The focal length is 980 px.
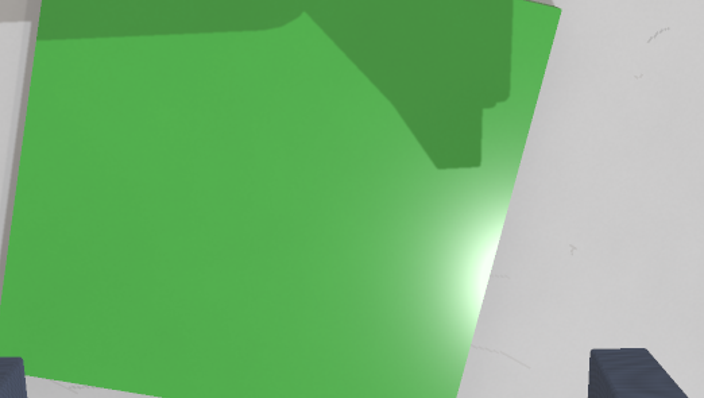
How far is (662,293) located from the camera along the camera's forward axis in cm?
22.7

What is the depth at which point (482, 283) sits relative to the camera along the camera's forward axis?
218 millimetres

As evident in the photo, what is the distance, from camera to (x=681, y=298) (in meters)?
0.228

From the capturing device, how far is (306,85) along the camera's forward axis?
20.3 cm

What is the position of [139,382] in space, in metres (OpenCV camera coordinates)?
(-0.047, 0.041, 0.221)

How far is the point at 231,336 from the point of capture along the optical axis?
0.219 m

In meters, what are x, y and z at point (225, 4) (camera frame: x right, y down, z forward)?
(-0.025, -0.039, 0.197)

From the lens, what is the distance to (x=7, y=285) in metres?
0.213

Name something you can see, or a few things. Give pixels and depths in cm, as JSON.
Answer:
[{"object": "tile", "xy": [262, 172], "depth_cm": 20.8}]

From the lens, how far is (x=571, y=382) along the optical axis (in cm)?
23.3

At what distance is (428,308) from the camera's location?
219mm
